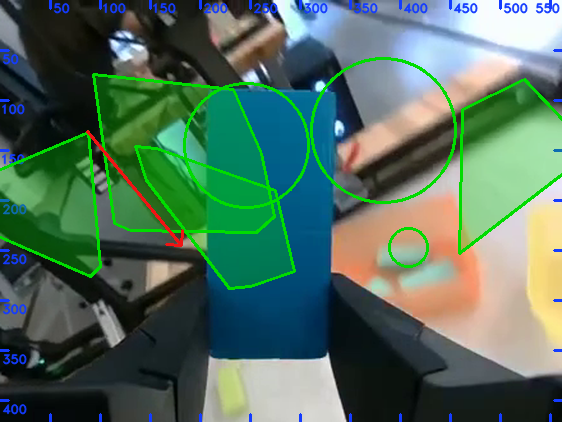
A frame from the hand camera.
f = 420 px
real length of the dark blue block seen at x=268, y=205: 6 cm.
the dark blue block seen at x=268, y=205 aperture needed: 3 cm.
